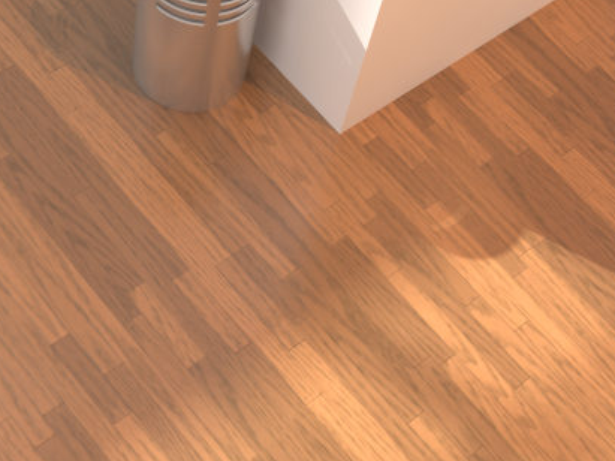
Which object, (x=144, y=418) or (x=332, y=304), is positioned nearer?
(x=144, y=418)

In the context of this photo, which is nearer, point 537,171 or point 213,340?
point 213,340

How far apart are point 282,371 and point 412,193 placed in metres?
0.51

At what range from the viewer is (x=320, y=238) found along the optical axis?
2.72 m

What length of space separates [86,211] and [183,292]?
262 millimetres

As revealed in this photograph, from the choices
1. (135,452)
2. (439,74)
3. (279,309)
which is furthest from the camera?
(439,74)

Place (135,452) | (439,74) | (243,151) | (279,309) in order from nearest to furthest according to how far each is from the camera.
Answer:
1. (135,452)
2. (279,309)
3. (243,151)
4. (439,74)

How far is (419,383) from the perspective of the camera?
259 centimetres

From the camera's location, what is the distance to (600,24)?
315 centimetres

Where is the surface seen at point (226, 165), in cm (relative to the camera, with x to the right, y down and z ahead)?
(-17, -14, 278)

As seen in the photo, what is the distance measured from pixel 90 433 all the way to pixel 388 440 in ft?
1.81

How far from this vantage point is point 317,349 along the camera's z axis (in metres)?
2.60

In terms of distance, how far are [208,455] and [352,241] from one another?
550 millimetres

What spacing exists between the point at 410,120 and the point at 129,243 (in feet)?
2.27

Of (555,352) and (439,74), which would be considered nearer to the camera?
(555,352)

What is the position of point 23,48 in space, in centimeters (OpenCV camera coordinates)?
(-61, -39, 285)

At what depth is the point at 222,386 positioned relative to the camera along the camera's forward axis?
2.53 metres

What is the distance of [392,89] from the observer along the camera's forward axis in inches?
113

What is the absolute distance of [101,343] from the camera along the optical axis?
8.31ft

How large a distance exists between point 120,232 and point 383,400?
618mm

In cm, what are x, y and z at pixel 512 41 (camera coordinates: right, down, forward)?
(48, -44, 308)

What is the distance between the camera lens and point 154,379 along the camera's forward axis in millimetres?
2514

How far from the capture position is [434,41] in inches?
111
